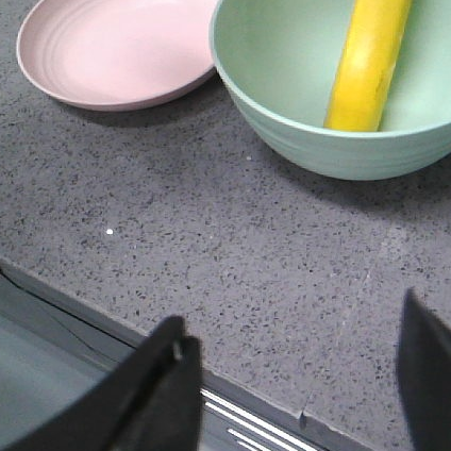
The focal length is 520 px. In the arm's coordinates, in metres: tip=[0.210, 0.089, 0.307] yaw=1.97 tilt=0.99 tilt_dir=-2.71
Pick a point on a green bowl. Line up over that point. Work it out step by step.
Green bowl: pixel (281, 16)
Spot straight below the gripper: below the picture
Error right in the picture ≈ -0.013 m
Error up in the picture ≈ 0.309 m
Picture right, in the arm's axes = (cos(yaw), sin(yaw)) = (cos(1.97), sin(1.97)) = (-0.389, 0.921)
Picture up, in the arm's axes = (-sin(yaw), cos(yaw)) = (-0.921, -0.389)
Move = error right × picture right + error up × picture up = -0.013 × (-0.389, 0.921) + 0.309 × (-0.921, -0.389) = (-0.280, -0.132) m
Goal = tip + move = (0.210, 0.089) + (-0.280, -0.132) = (-0.070, -0.043) m
Length of the move = √((-0.280)² + (-0.132)²) = 0.310 m
Lined up before the move (within 0.02 m)? 0.310 ≥ 0.02, so no
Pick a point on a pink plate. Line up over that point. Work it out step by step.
Pink plate: pixel (115, 40)
Spot straight below the gripper: below the picture
Error right in the picture ≈ -0.170 m
Error up in the picture ≈ 0.367 m
Picture right, in the arm's axes = (cos(yaw), sin(yaw)) = (cos(1.97), sin(1.97)) = (-0.389, 0.921)
Picture up, in the arm's axes = (-sin(yaw), cos(yaw)) = (-0.921, -0.389)
Move = error right × picture right + error up × picture up = -0.170 × (-0.389, 0.921) + 0.367 × (-0.921, -0.389) = (-0.272, -0.299) m
Goal = tip + move = (0.210, 0.089) + (-0.272, -0.299) = (-0.062, -0.210) m
Length of the move = √((-0.272)² + (-0.299)²) = 0.404 m
Lined up before the move (within 0.02 m)? 0.404 ≥ 0.02, so no
